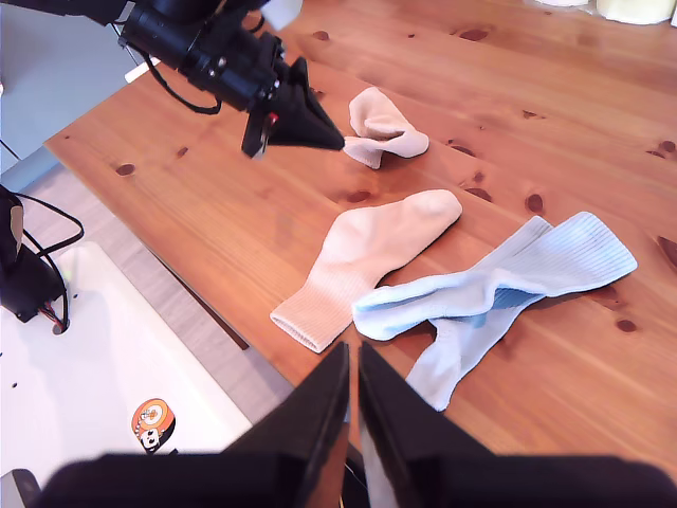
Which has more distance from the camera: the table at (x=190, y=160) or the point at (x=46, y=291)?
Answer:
The table at (x=190, y=160).
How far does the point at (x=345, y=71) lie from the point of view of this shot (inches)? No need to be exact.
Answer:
27 inches.
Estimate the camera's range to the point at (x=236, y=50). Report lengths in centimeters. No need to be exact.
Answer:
37 centimeters.
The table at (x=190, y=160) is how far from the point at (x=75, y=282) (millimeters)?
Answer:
217 millimeters.
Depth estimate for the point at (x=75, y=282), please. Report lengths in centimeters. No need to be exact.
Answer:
54 centimeters.
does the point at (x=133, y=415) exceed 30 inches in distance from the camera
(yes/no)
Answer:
No.
